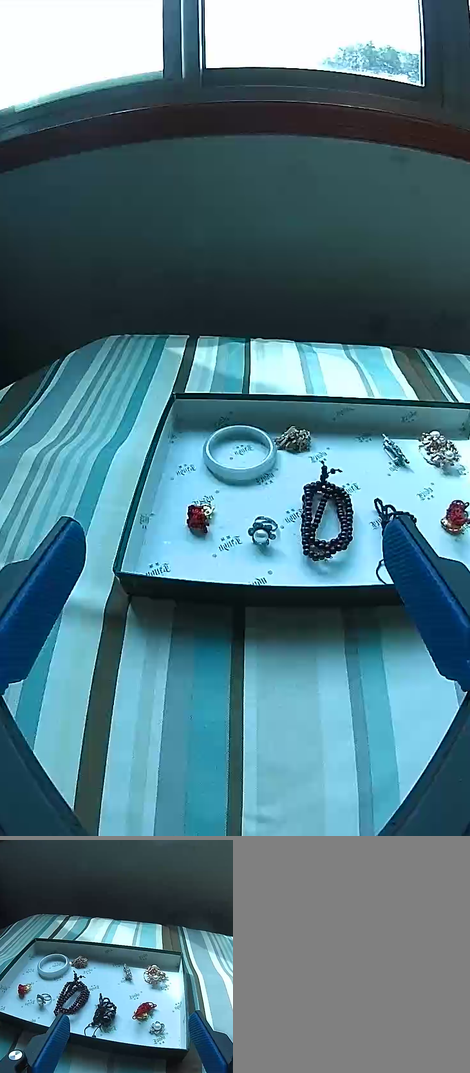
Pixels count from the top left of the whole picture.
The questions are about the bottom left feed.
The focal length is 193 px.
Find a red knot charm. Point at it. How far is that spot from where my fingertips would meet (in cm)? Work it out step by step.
Where the fingertips would meet: at (131, 1019), depth: about 12.9 cm
Red knot charm: at (144, 1010), depth: about 28.8 cm
Forward = object depth - fingertip depth = 28.8 - 12.9 = 15.9 cm
Right of the fingertips: about 2.0 cm
Down from the fingertips: about 3.1 cm
Distance = sqrt(forward^2 + right^2 + down^2) = sqrt(15.9^2 + 2.0^2 + 3.1^2) = 16.3 cm
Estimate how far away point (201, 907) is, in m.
0.765
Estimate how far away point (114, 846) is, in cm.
65.1
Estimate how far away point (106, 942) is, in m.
0.463
